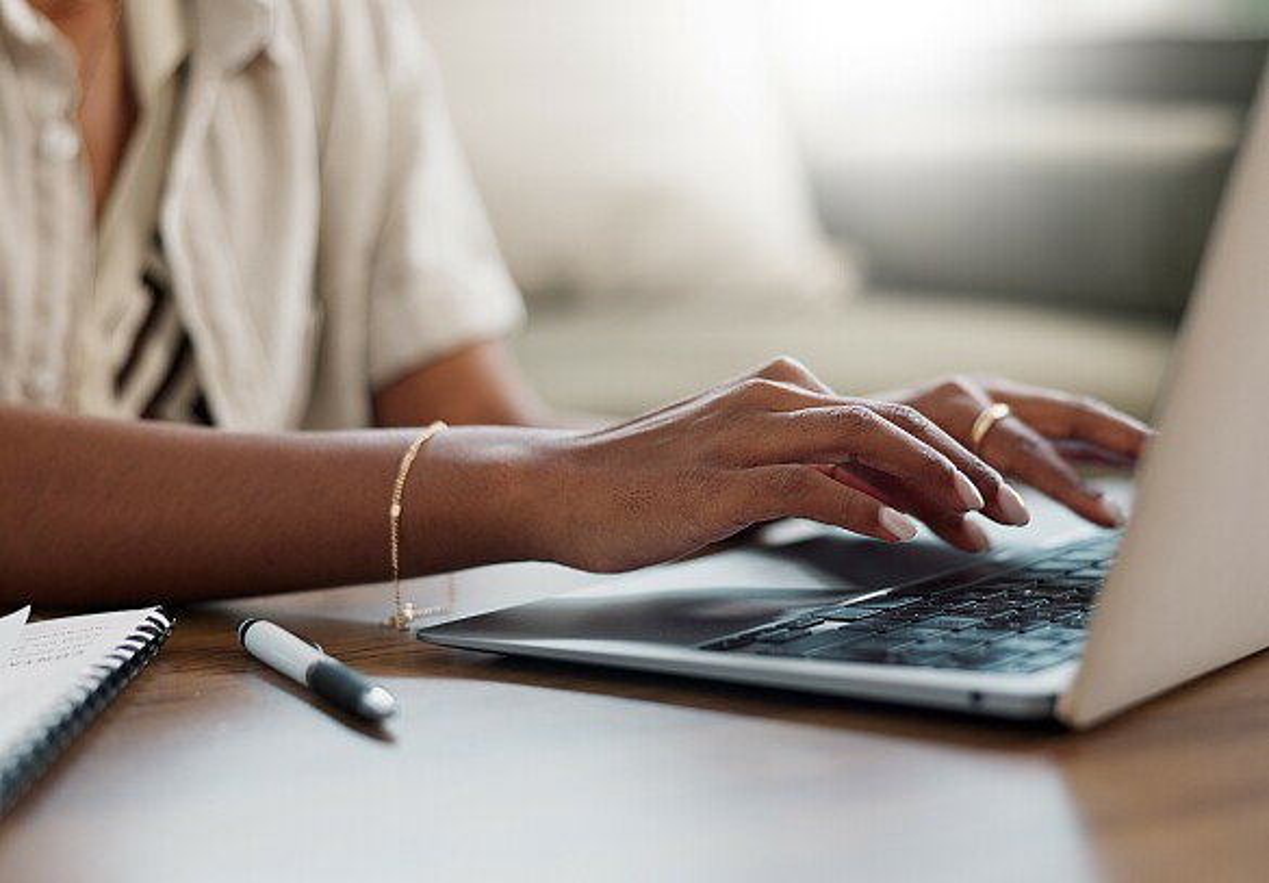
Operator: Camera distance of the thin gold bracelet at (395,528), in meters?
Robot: 1.122 m
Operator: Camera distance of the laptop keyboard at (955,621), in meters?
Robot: 0.974 m
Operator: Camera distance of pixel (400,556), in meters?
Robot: 1.127 m
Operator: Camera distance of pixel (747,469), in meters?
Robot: 1.032 m
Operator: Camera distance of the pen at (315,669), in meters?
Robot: 0.959 m
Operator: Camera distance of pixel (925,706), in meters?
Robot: 0.898 m
